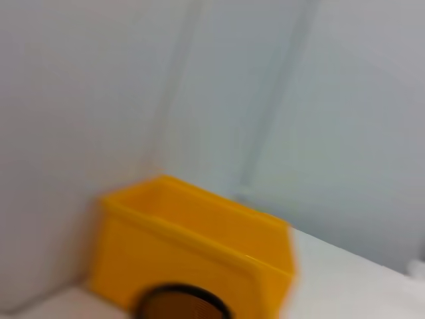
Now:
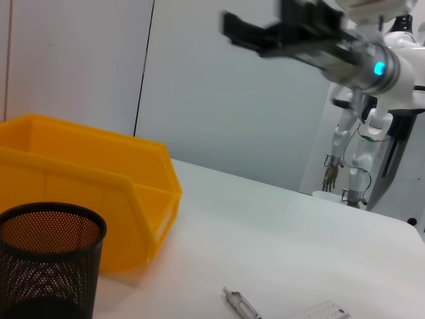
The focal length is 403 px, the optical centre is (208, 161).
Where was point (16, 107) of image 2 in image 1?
[151, 169]
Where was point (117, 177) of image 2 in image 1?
[246, 262]
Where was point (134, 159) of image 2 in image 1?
[254, 233]
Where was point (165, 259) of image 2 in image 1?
out of view
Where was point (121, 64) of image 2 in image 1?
[243, 126]
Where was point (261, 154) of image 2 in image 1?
[379, 231]
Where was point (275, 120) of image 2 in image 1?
[399, 197]
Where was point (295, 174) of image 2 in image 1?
[416, 258]
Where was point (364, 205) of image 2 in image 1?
out of view
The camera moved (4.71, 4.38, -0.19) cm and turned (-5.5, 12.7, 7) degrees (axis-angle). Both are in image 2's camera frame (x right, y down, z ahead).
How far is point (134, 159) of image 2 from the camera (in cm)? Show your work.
Match in image 1: (254, 233)
Lens distortion: small
Corrected for the turn = (254, 233) rotated by (5.5, -12.7, -7) degrees = (170, 193)
Parallax in x = 170 − 134 = 36 px
Pixels from centre = 170 − 208 = -38 px
Depth = (focal length × move right − pixels from centre × move ahead) ÷ parallax = (403 × 4.71 − (-38) × (-0.19)) ÷ 36 = (1898.13 − 7.22) ÷ 36 = 1890.91 ÷ 36 = 52.5 cm
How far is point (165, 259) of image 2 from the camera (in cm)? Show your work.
Match in image 1: out of view, so can't triangulate
Estimated depth ≈ 49.5 cm
